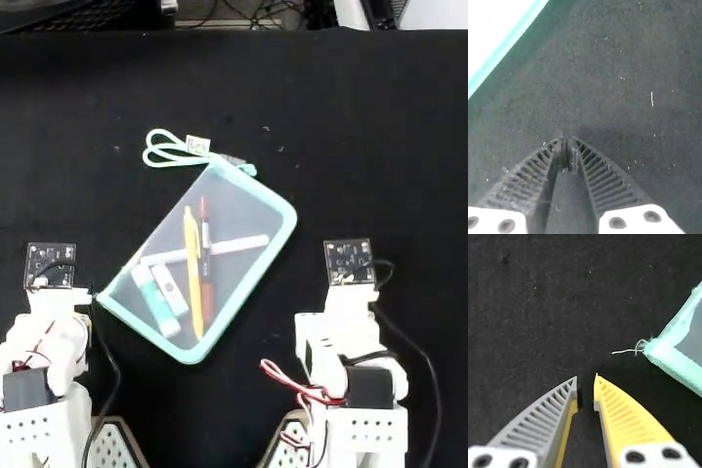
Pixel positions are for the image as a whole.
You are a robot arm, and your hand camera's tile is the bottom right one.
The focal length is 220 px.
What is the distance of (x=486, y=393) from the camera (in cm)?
14.9

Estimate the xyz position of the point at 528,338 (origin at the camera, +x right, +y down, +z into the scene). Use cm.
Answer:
(-3.7, -0.8, 14.8)

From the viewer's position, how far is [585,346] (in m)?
0.142

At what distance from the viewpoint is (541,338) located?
0.481ft

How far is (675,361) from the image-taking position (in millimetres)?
114

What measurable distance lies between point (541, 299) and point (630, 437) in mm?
104

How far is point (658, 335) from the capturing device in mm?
137

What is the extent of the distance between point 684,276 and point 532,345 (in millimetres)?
107

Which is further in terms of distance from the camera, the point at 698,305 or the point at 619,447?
the point at 698,305

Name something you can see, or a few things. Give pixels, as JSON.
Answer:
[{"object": "loose white thread", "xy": [626, 351]}]

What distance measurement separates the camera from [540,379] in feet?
0.474

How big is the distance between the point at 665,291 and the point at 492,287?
11.5 cm

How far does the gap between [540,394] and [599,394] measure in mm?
49

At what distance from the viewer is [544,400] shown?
0.106 metres

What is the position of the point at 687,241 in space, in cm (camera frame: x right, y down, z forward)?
(6.6, -7.0, 14.0)

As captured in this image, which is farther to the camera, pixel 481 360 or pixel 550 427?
pixel 481 360

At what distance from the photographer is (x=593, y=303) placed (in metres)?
0.144
